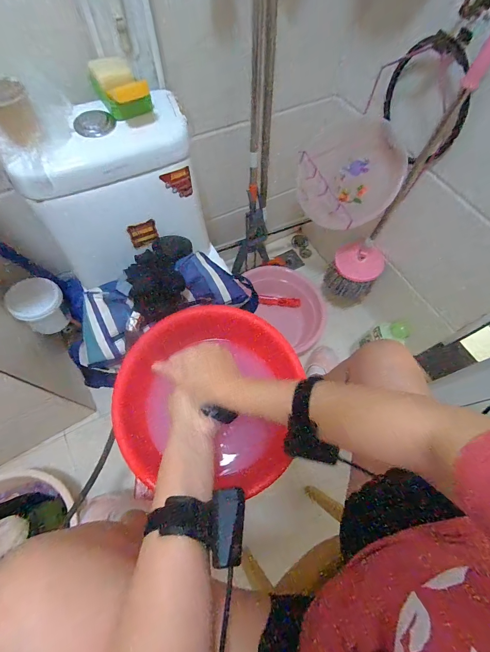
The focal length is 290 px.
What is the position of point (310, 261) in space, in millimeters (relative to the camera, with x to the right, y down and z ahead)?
(295, -291, 1318)

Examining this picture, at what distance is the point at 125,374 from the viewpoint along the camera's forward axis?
0.503 meters

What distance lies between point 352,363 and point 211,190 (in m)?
0.624

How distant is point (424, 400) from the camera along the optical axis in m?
0.563

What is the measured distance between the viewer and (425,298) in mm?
963

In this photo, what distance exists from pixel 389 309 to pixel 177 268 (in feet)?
2.753

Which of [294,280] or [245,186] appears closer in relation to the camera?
[245,186]

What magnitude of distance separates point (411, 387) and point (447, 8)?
0.752 metres

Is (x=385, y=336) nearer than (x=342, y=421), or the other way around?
(x=342, y=421)

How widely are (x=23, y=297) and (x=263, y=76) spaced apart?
31.12 inches

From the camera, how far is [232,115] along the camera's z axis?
0.728m

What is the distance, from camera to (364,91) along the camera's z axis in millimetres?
807

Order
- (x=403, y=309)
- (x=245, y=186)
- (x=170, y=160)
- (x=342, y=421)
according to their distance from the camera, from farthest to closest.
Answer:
1. (x=403, y=309)
2. (x=245, y=186)
3. (x=342, y=421)
4. (x=170, y=160)

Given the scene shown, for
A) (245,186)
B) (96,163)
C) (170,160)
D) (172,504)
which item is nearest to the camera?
(172,504)

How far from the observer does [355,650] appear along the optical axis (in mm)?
278

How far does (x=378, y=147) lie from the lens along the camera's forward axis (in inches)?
32.37

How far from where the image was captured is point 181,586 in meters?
0.279

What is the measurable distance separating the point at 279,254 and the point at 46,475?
44.42 inches

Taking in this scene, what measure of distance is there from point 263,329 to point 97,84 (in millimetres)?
532

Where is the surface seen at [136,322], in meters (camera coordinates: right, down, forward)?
(-0.206, -0.006, 0.557)

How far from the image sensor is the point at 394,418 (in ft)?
2.029

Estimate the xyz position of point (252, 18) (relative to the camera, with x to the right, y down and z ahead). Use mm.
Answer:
(15, -607, 579)

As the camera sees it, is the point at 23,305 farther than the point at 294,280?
No
